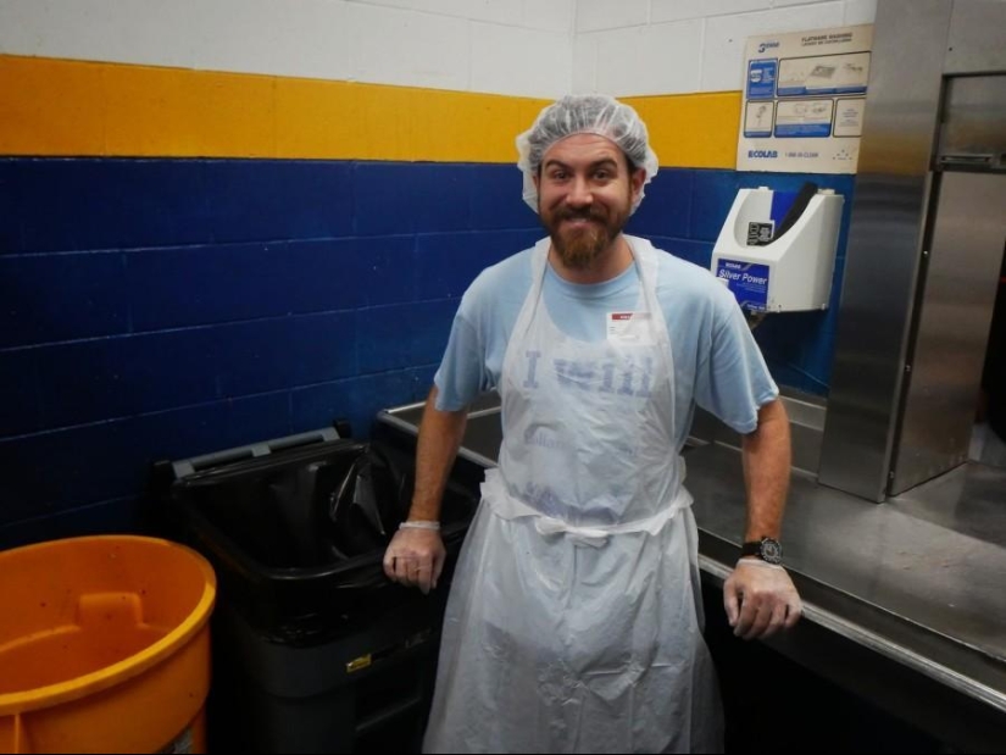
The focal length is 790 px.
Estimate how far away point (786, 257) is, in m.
1.758
